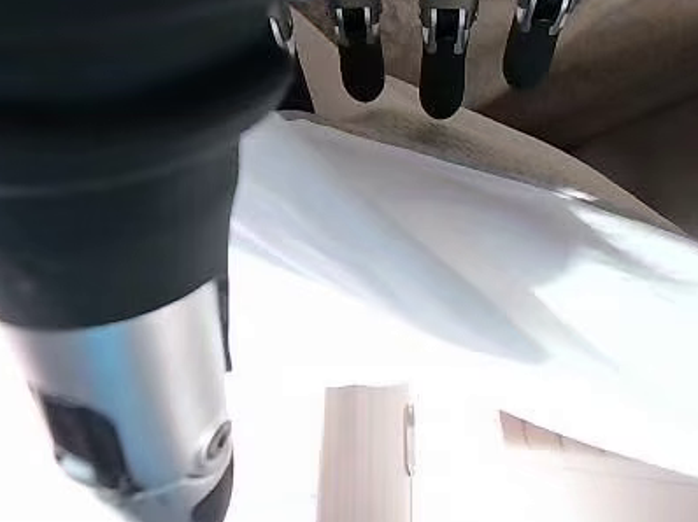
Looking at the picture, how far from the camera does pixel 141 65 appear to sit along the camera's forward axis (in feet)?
0.228

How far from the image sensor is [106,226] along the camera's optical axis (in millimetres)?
81

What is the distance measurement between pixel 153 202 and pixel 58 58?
23 millimetres

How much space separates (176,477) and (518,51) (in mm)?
149

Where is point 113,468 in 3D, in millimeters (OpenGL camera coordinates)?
(-45, -40, -110)

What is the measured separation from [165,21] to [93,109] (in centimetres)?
1.4

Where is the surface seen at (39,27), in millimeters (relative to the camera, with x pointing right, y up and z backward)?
(-35, 27, -63)

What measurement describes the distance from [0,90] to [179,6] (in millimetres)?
24

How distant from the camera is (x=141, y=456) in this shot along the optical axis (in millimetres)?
110

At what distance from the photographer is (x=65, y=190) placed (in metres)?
0.076

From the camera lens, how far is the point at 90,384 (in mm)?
99

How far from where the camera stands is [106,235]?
8.2cm

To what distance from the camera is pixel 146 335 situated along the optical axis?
0.312 feet

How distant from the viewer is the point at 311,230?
0.144m

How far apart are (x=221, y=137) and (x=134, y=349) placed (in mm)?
40

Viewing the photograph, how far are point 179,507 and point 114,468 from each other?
0.060 ft

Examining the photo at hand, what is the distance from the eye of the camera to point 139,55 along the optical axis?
6.9 centimetres

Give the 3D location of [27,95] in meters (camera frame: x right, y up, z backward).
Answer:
(-0.039, 0.020, -0.068)
